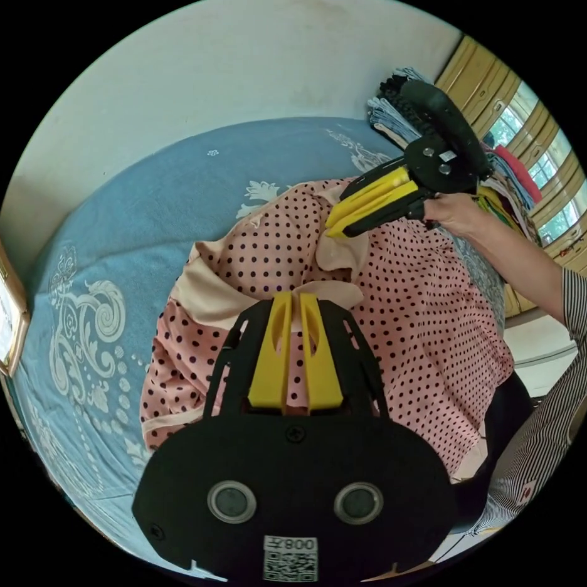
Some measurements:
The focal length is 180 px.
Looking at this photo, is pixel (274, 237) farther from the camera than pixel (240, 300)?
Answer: Yep
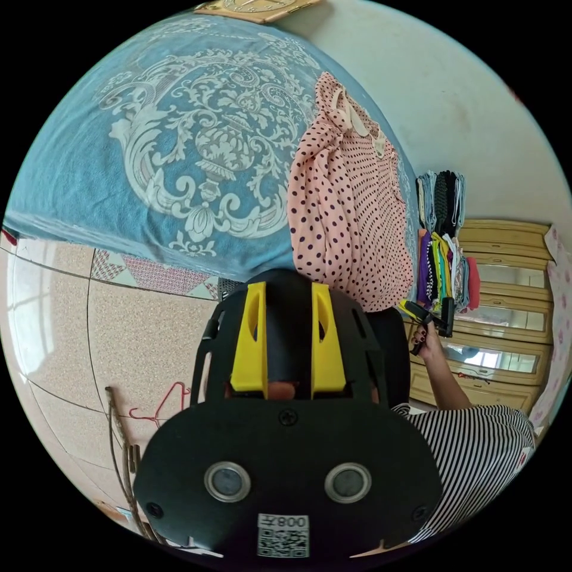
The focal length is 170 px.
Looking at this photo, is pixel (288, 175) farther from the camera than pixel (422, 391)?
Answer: Nope
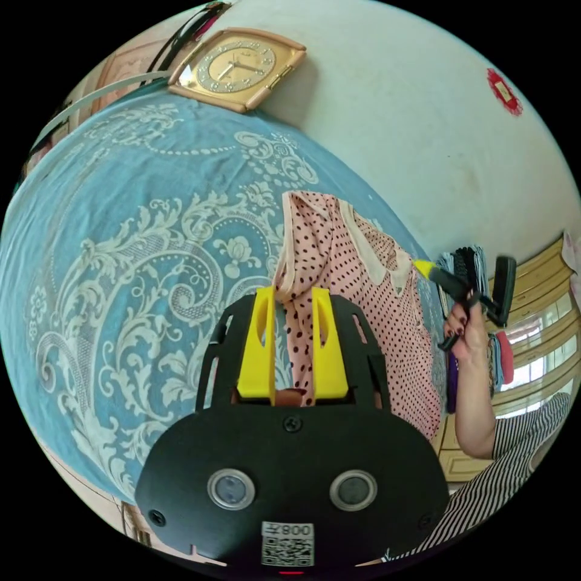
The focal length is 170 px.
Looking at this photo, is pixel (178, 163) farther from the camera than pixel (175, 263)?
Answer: Yep
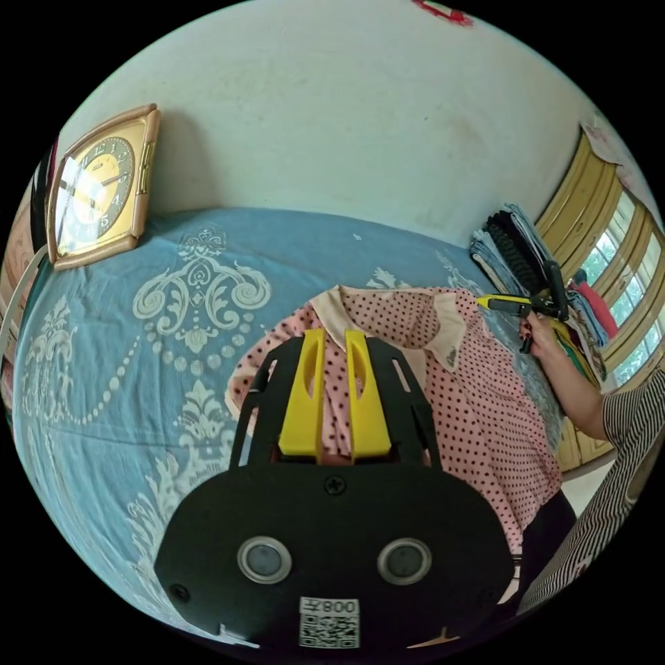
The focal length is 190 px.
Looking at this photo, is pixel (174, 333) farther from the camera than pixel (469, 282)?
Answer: Nope
